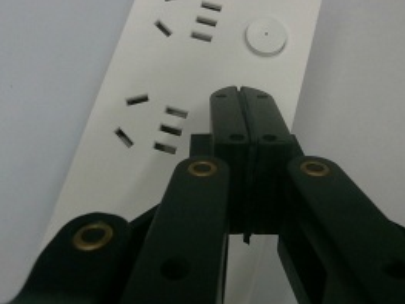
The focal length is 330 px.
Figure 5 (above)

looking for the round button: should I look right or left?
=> right
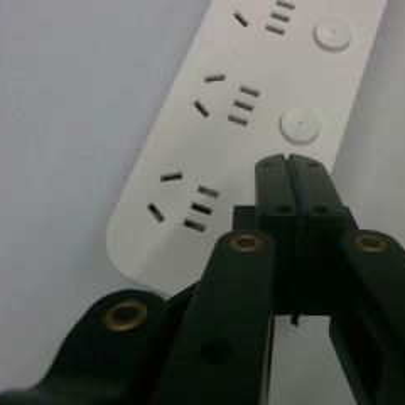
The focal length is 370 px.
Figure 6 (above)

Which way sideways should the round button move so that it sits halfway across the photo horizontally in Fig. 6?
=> left
